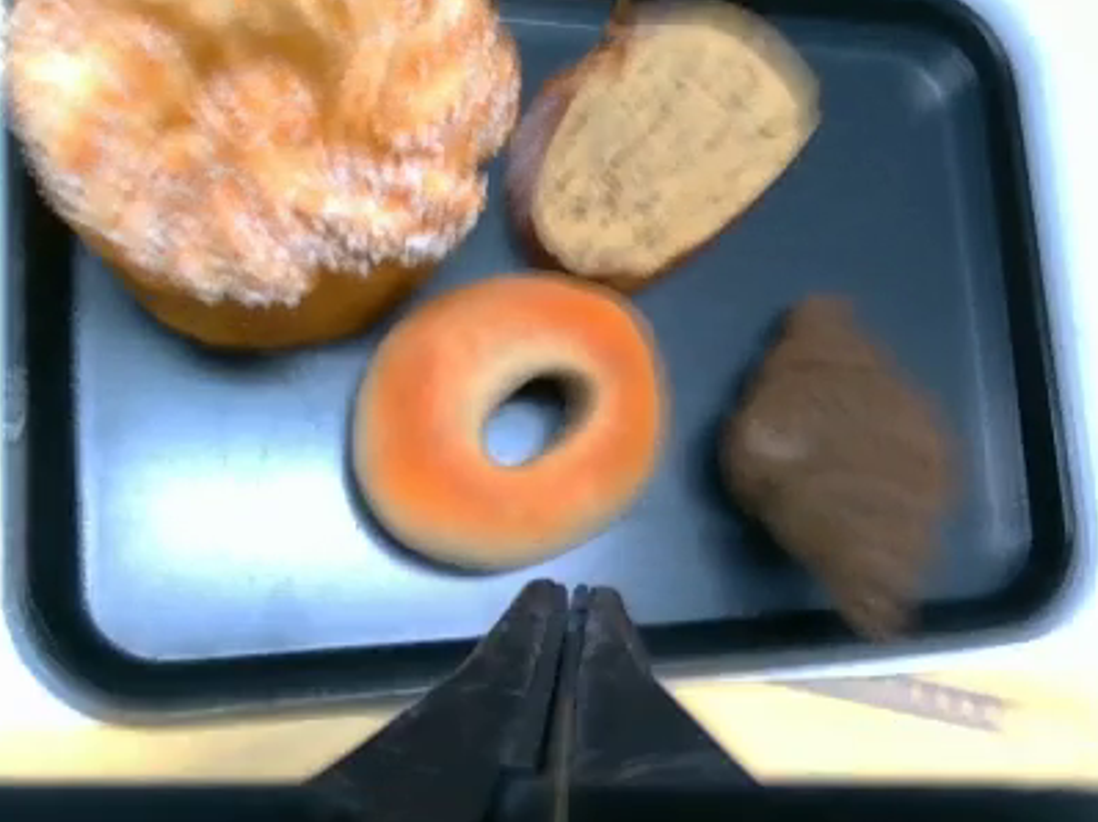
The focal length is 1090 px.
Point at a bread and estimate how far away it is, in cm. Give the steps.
Pixel: (666, 133)
Endpoints: (574, 63), (742, 215)
Apparent size = √((742 − 574)² + (215 − 63)²) = 227 px
Real size ≈ 7.3 cm
Distance = focal length × real size ÷ apparent size = 1090 × 7.3 ÷ 227 = 35.1 cm
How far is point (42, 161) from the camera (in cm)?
24.5
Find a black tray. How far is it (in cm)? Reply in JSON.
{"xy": [53, 616], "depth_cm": 29.0}
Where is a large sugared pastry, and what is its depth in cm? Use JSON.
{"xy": [260, 92], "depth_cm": 27.5}
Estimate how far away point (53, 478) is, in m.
0.298
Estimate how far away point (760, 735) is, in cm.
35.7
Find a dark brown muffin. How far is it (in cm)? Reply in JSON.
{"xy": [840, 464], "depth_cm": 31.9}
